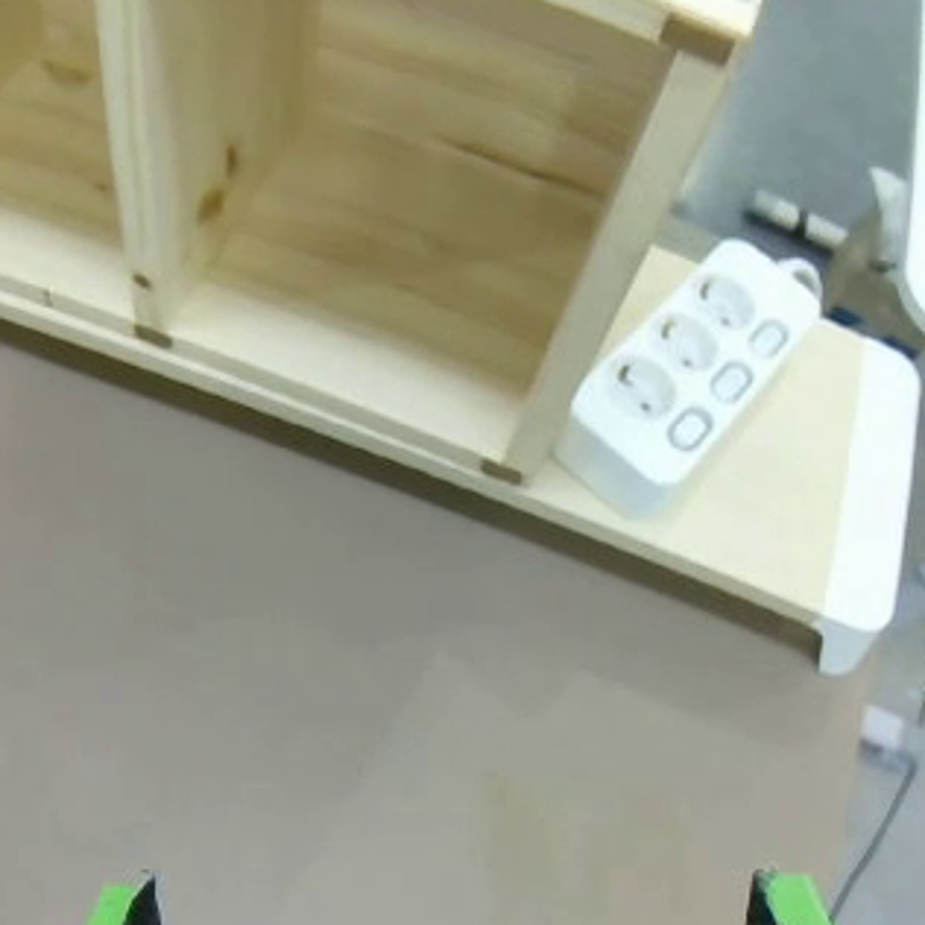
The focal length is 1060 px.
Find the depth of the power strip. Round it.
21 inches
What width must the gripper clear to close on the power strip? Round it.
3 inches
